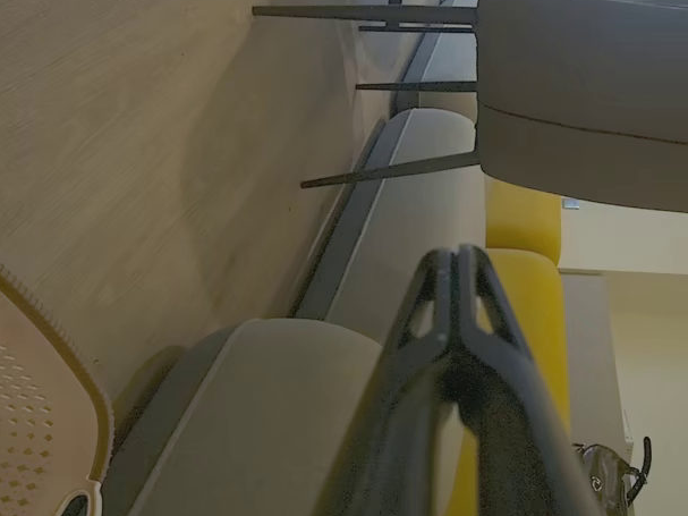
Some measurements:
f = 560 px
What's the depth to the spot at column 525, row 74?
about 93.9 cm

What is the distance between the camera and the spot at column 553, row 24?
about 87.5 cm

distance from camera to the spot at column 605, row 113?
about 89.2 cm

